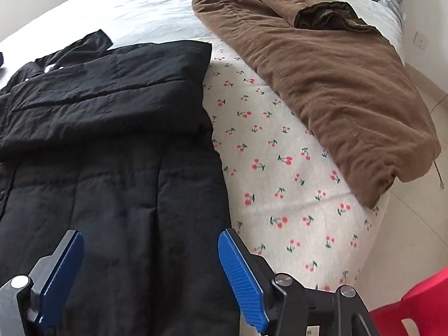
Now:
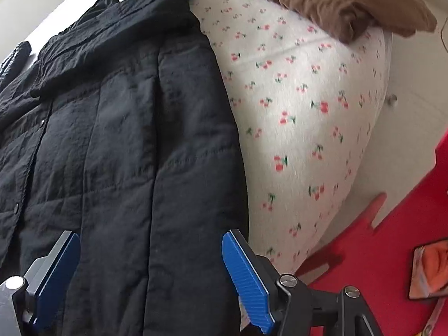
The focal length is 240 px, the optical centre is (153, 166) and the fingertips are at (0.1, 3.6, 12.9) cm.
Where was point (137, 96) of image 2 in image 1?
[128, 237]
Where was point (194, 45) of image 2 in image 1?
[206, 174]
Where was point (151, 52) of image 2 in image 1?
[150, 164]
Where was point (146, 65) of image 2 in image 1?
[142, 184]
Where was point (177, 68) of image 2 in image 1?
[183, 209]
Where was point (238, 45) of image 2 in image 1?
[254, 182]
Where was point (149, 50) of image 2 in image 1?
[148, 160]
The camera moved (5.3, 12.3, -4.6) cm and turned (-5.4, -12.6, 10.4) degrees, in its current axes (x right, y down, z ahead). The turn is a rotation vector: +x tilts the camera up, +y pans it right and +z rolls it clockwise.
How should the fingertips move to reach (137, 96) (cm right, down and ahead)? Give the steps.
Match in image 1: (128, 237)
Lens distortion: small
Without the rotation = (128, 237) rotated by (5.4, 12.6, -10.4) degrees = (192, 212)
Parallax in y = 212 - 96 = 116 px
Pixels from centre = 212 - 166 = 46 px
Depth = (focal length * move down - pixels from centre * move ahead) / parallax = (240 * 12.3 - 46 * (-4.6)) / 116 = (2952 - (-211.6)) / 116 = 3163.6 / 116 = 27.3 cm
Right of the camera ≈ -2.0 cm
Down from the camera ≈ -8.2 cm
Offset = (right, down, depth) - fingertips = (-2.0, -8.2, 27.3) - (0.1, 3.6, 12.9) = (-2.1, -11.8, 14.4) cm
Between the fingers? no
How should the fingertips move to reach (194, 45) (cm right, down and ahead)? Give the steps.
Match in image 1: (206, 174)
Lens distortion: too large to triangulate
Estimated depth ≈ 27.2 cm
Right of the camera ≈ 5.1 cm
Down from the camera ≈ -15.4 cm
Offset = (right, down, depth) - fingertips = (5.1, -15.4, 27.2) - (0.1, 3.6, 12.9) = (5.0, -19.0, 14.3) cm
Between the fingers? no
